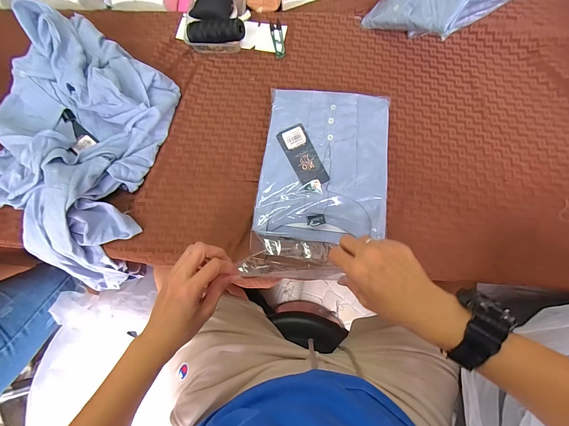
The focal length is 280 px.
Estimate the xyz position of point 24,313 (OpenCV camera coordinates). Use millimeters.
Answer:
(-545, 212, 591)

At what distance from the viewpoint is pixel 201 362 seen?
472mm

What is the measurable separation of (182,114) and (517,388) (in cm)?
59.8

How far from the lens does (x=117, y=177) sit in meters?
0.464

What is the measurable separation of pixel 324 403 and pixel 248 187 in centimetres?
33.3

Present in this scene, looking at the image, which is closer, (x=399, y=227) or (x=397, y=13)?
(x=399, y=227)

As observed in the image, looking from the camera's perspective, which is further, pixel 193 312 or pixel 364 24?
pixel 364 24

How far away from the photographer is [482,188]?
0.479 meters

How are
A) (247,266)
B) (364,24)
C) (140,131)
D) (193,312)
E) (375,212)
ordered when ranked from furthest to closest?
(364,24)
(140,131)
(375,212)
(247,266)
(193,312)

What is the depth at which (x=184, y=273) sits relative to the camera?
33.7 cm

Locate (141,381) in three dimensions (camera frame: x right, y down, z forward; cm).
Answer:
(-16.3, 19.2, 32.1)

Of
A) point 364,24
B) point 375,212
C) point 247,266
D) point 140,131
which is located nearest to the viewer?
point 247,266

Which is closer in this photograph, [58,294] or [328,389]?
[328,389]

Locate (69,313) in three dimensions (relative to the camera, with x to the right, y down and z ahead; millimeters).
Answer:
(-460, 215, 600)

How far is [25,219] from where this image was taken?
44.7 cm

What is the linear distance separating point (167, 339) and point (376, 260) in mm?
254

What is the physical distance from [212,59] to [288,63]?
15.9cm

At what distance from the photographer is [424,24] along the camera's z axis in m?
0.475

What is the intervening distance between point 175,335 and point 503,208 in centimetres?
53.0

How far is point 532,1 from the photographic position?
0.560 m

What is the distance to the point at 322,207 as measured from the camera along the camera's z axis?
0.445 m

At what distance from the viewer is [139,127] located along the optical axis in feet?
1.630

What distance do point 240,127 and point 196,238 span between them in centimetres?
22.3
